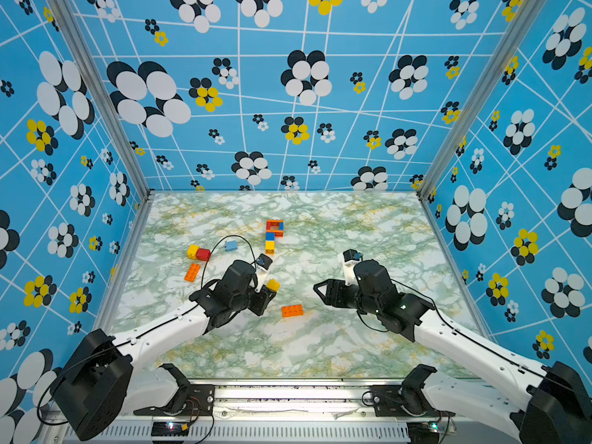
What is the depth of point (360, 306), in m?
0.676
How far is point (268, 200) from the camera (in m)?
1.202
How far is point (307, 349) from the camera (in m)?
0.832
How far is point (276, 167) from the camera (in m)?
1.179
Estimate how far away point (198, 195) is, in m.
1.219
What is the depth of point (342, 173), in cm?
119.4
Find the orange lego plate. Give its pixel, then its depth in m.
(275, 226), 1.098 m
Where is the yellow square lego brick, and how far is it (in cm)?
(191, 252), 101.5 cm
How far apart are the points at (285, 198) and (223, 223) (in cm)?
27.8
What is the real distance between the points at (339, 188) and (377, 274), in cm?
70.8
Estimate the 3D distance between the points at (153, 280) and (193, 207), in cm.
33.9
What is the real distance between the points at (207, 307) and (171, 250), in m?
0.508
